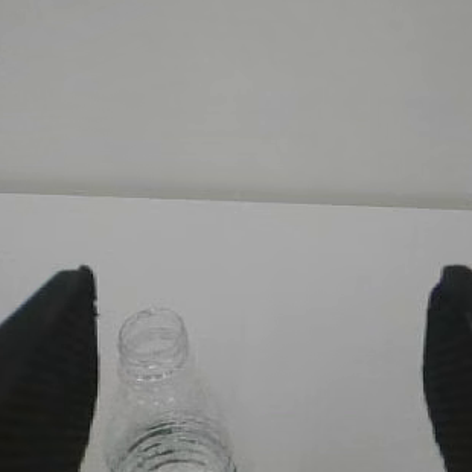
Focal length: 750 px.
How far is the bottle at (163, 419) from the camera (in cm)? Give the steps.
Actual span: about 5.0 cm
Opposite edges: (110, 419), (220, 419)
Span in the image = 220 - 110 = 110 px
Distance from the camera = focal length * actual span / span in the image = 750 * 5.0 / 110 = 34.1 cm
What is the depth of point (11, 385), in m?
0.085
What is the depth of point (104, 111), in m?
0.649
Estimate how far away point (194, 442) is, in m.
0.340
